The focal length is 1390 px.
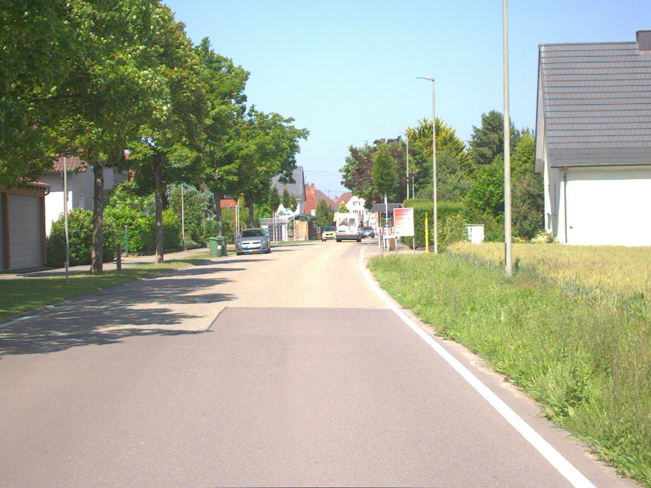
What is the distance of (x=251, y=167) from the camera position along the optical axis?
78609mm

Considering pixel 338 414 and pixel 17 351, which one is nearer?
pixel 338 414

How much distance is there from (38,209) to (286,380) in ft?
127

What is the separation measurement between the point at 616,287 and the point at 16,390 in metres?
11.6

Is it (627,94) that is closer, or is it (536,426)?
(536,426)

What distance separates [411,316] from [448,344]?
17.6 ft

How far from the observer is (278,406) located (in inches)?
453

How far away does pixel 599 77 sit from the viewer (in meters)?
65.2

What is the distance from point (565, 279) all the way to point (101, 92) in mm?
10901

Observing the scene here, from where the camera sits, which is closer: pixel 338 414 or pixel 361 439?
pixel 361 439

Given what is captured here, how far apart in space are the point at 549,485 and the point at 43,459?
329 centimetres

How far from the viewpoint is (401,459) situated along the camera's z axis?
8995 millimetres

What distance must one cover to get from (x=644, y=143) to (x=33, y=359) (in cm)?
5108

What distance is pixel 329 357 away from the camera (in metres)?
15.5

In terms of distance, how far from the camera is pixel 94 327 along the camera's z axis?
67.5 ft

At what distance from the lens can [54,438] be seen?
1001cm

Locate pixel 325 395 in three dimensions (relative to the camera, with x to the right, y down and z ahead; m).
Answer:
(0.00, 1.31, 12.16)

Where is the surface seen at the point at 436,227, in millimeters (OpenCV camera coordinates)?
(4990, -745, 62675)

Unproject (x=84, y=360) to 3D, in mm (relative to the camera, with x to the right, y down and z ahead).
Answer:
(-2681, 1282, 15490)

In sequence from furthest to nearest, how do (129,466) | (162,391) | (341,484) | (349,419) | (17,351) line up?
(17,351) → (162,391) → (349,419) → (129,466) → (341,484)

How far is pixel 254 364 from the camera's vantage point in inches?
584

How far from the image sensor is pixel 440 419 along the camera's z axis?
35.0 feet

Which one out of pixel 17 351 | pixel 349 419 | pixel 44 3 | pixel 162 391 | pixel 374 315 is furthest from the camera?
pixel 374 315
